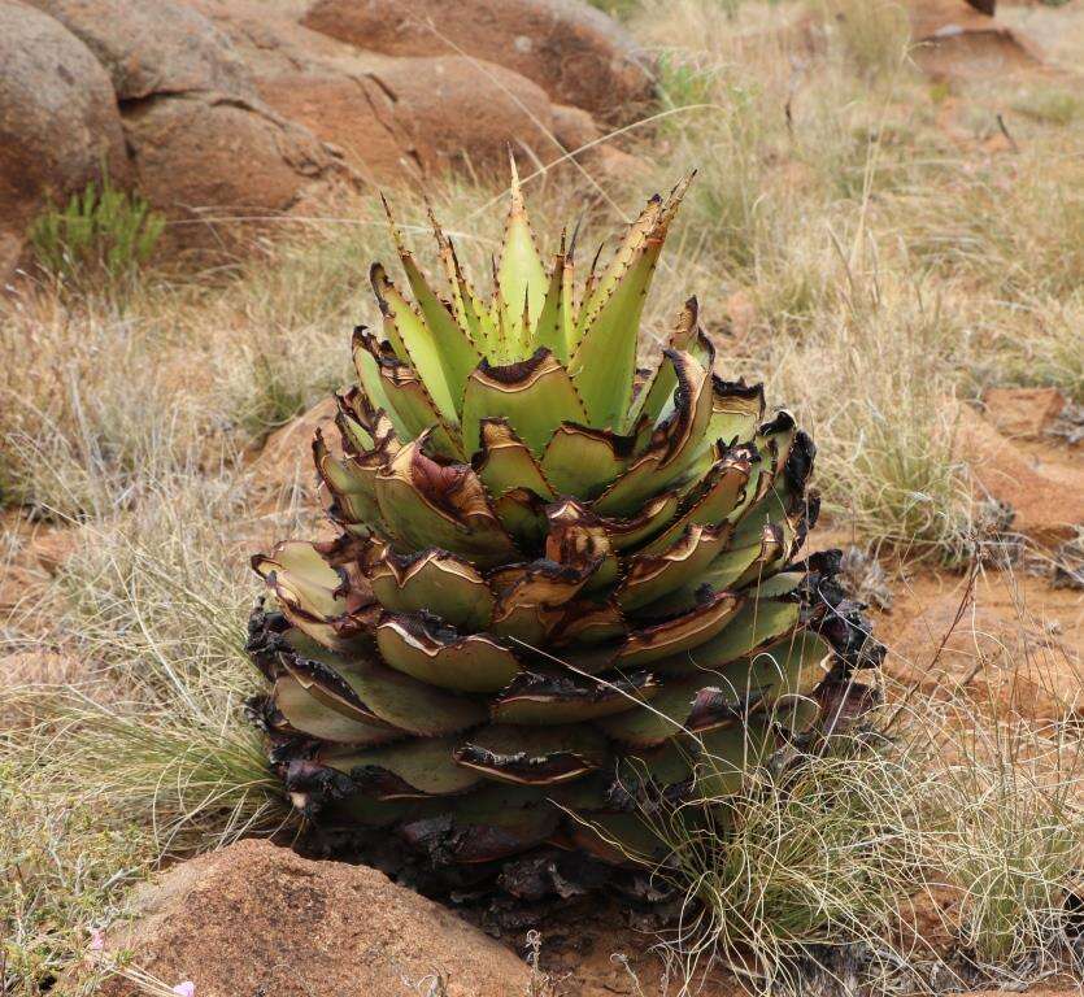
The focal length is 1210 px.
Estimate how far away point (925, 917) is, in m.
2.04
